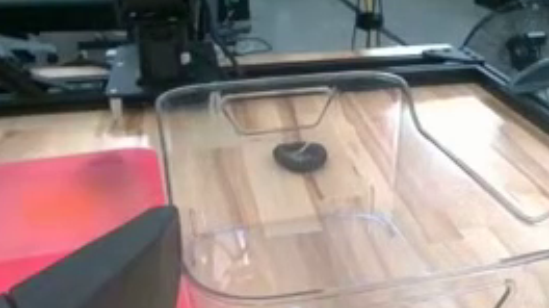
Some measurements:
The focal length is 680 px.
depth to the point at [256, 65] - 82.0 cm.
the point at [165, 259] camera range - 9.7 cm.
the point at [416, 294] distance from lens - 25.9 cm.
